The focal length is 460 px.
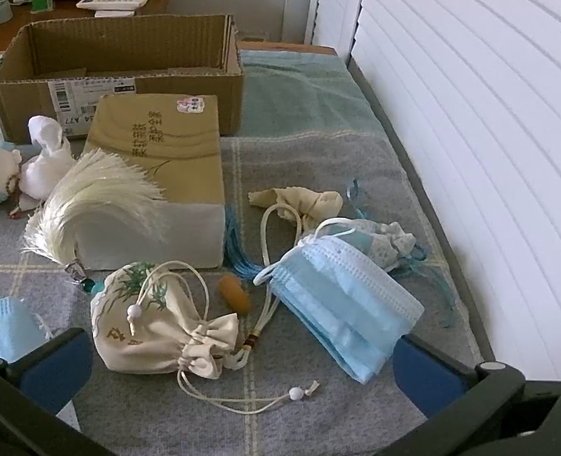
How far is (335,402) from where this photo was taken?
9.84 inches

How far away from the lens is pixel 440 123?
0.385 m

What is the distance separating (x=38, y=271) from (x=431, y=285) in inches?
10.76

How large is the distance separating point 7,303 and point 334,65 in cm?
46.6

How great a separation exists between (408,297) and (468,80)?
0.183 m

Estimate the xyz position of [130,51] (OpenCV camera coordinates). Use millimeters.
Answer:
(-160, -193, 467)

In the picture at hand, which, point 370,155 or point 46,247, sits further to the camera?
point 370,155

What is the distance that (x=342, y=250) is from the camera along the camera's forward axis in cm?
27.1

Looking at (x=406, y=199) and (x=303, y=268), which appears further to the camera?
(x=406, y=199)

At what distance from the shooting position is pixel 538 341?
0.821 ft

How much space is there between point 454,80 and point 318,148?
0.442 ft

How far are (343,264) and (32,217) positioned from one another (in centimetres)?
22.1

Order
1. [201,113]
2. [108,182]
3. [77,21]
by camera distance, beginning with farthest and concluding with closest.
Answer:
1. [77,21]
2. [201,113]
3. [108,182]

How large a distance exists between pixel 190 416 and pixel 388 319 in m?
0.122

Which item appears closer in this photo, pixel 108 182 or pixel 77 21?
pixel 108 182

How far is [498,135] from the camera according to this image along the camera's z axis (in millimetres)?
299

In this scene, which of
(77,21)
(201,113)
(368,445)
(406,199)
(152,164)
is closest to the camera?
(368,445)

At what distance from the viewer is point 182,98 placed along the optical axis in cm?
34.7

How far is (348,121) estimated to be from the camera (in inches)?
17.99

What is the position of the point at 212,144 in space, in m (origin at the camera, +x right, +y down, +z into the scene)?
(-0.045, -0.056, 0.309)

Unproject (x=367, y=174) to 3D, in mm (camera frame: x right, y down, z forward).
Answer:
(73, -45, 389)

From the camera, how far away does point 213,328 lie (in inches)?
9.67

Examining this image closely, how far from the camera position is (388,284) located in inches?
10.44
